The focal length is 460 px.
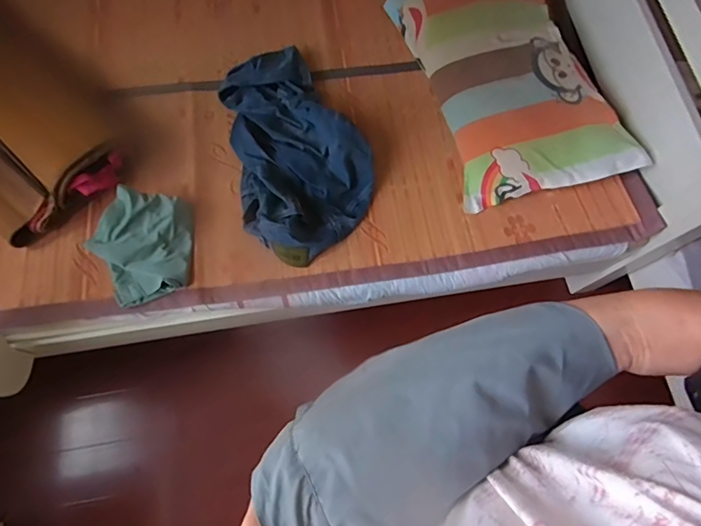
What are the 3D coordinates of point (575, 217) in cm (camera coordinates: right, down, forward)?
(51.8, -10.4, 105.6)

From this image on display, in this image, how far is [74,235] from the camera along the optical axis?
105.2cm

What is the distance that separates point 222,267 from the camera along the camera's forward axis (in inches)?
40.79

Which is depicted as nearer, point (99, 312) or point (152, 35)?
point (99, 312)

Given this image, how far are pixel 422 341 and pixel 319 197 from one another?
0.696 m

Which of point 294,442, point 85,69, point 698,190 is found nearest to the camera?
point 294,442

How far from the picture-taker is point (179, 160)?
3.715ft

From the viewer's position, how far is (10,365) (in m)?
0.994

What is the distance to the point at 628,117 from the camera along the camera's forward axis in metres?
1.076

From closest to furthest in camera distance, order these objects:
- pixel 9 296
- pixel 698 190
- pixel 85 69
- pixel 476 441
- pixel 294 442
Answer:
pixel 476 441
pixel 294 442
pixel 698 190
pixel 9 296
pixel 85 69

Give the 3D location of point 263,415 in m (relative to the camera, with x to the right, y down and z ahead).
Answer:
(-0.303, 0.534, 1.603)

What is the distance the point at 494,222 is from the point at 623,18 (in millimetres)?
557

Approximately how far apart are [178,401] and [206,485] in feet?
0.977

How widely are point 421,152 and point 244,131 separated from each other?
44.2 cm

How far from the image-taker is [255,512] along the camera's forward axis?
32.2 cm

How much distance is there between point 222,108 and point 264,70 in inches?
5.74

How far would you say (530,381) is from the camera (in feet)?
1.077

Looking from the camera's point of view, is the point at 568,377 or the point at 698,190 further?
the point at 698,190

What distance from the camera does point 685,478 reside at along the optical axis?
0.207 m

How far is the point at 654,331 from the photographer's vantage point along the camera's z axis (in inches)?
12.99

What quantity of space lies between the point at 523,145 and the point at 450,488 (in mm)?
872

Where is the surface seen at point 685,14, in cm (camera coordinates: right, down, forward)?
(64.1, -47.6, 87.9)

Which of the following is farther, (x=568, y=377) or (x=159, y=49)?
(x=159, y=49)
